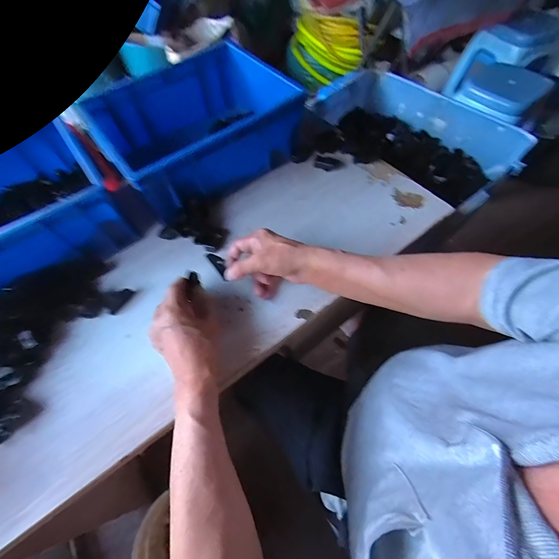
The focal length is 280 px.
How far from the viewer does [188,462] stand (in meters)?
0.293

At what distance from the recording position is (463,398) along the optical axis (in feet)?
0.908

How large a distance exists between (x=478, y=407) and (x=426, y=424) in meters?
0.055

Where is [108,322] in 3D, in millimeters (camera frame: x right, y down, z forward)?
(-263, 66, 432)

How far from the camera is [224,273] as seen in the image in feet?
1.363

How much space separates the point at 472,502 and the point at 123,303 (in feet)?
1.544

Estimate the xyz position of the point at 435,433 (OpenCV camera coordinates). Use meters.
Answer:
(0.149, 0.147, 0.267)

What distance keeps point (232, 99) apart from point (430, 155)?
1.815 ft

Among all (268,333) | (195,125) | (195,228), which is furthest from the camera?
(195,125)

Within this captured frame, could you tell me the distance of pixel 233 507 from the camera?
288 mm

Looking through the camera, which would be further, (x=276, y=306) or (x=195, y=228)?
(x=195, y=228)

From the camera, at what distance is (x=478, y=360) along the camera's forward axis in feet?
0.951

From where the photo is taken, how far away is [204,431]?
12.11 inches

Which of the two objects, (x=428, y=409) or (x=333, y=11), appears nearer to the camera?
(x=428, y=409)

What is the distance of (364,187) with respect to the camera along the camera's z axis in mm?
537

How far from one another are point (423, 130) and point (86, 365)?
1.003 meters

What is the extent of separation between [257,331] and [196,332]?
3.92 inches

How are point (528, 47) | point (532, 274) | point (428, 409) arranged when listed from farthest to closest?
1. point (528, 47)
2. point (428, 409)
3. point (532, 274)

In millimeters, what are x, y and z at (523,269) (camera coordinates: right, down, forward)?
(247, -10, 283)

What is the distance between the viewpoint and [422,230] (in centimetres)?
49.9

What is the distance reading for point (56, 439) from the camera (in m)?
0.365

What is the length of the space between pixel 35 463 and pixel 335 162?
0.663 meters
